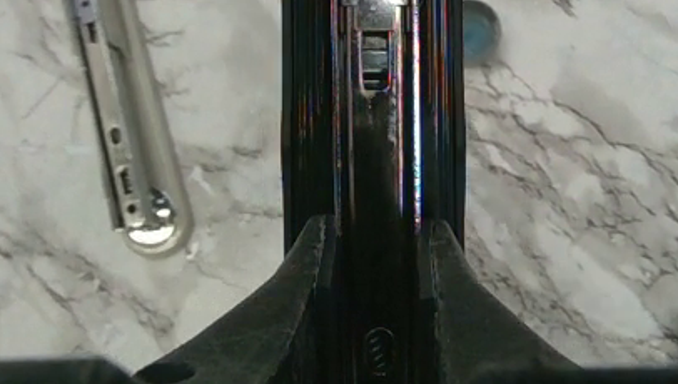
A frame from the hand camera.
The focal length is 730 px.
The range from the camera to the opened stapler at 371,70 is 5.1 inches.
Relative to the camera, the point at 217,236 is deeper than the point at 403,356 by 9.9 inches.
Seen from the camera, the point at 617,277 lies at a depth of 13.6 inches.
The point at 338,221 appears at a camera distance of 5.3 inches.
The camera sees the point at 109,69 at a depth of 14.7 inches.
Along the camera's viewing axis, the point at 526,288 is 13.9 inches out.
The photo places the point at 27,159 at a depth of 16.0 inches.
Measured point to point, the point at 338,221 and the opened stapler at 371,70 are 1.1 inches apart.
